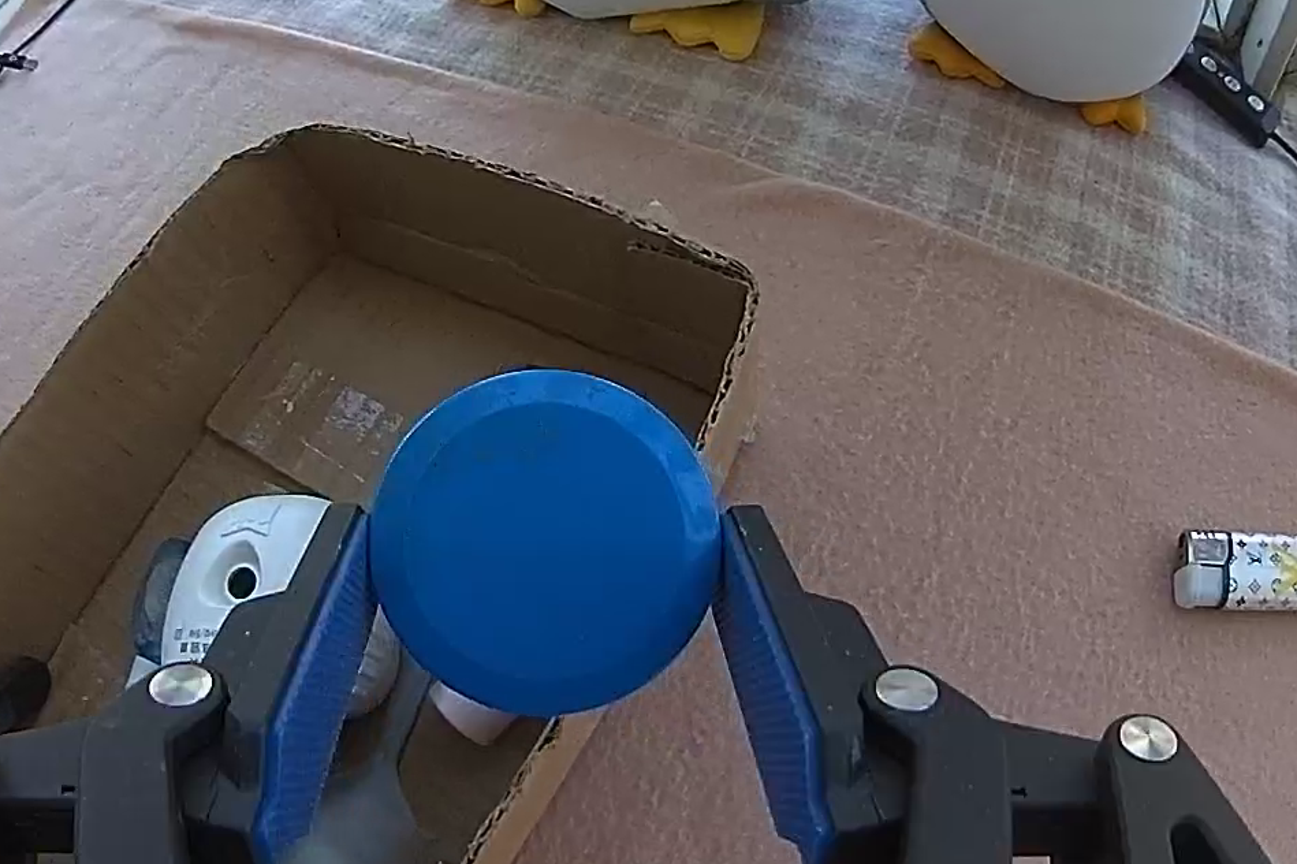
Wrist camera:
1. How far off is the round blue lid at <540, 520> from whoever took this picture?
11.1 cm
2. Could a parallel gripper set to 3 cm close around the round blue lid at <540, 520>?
no
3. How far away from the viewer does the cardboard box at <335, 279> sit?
28.9 cm
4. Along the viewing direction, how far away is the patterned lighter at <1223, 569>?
17.1 cm
